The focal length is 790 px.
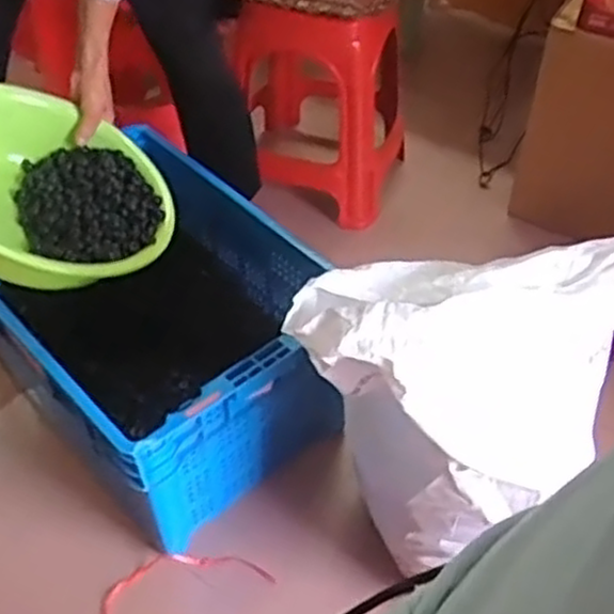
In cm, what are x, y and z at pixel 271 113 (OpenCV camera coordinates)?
(-8.0, -45.0, 184.9)

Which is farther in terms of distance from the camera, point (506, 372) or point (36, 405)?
point (36, 405)

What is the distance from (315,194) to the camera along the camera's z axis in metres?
1.685

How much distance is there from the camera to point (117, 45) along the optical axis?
179.5cm

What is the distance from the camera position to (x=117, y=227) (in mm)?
1113

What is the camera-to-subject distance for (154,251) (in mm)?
1106

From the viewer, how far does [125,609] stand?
1.085 metres

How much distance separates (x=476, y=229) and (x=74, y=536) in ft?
3.374

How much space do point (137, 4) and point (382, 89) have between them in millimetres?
705

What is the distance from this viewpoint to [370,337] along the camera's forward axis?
691 millimetres

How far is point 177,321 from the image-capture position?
1226 millimetres

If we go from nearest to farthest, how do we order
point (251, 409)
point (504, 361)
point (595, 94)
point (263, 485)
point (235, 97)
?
point (504, 361), point (251, 409), point (263, 485), point (235, 97), point (595, 94)

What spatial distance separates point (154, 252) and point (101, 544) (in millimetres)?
427

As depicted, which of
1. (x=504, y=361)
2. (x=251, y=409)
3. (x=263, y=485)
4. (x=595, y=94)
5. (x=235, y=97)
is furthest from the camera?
(x=595, y=94)

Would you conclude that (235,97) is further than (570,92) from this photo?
No

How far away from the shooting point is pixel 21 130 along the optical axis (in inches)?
46.72

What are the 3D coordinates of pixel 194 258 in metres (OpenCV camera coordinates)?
(-0.166, -0.072, 1.202)

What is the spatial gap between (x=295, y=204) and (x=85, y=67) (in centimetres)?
68.9

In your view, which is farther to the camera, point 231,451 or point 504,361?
point 231,451

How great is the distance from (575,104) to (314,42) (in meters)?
0.555

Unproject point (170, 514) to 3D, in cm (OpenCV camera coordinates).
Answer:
(-18.3, 28.1, 108.9)

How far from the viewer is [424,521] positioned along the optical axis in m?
0.947

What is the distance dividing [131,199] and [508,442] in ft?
2.103
